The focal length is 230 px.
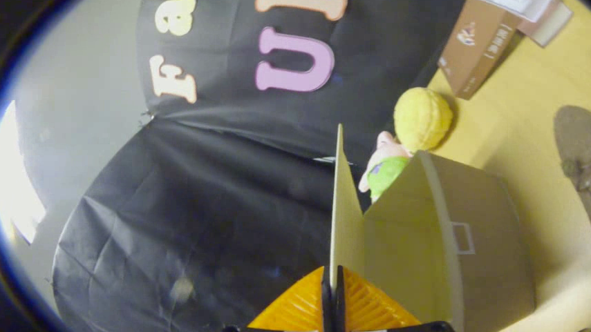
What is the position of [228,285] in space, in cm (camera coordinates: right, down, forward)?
(-23.0, 41.8, 60.0)

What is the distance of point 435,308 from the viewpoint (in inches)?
10.18

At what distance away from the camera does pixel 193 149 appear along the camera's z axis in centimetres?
101.6

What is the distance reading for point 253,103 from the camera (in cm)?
97.4

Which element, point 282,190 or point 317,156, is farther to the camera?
point 317,156

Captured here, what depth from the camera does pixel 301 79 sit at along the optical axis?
827 millimetres

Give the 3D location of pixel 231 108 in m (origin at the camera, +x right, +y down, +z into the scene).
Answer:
(-0.313, -0.311, 1.024)

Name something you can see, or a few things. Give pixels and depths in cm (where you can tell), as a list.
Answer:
- storage box [476, 255]: 14.1 cm
- tabletop [531, 110]

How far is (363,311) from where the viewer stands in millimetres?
80

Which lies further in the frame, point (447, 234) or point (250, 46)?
point (250, 46)

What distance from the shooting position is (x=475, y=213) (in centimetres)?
17.8

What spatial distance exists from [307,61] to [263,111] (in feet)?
1.120

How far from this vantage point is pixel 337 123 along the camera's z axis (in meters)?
0.956

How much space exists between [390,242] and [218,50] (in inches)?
37.68

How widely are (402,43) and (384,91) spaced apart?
0.236m

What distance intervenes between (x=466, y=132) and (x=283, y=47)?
0.686 meters

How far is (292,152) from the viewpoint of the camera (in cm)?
110.6

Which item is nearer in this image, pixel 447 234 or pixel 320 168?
pixel 447 234
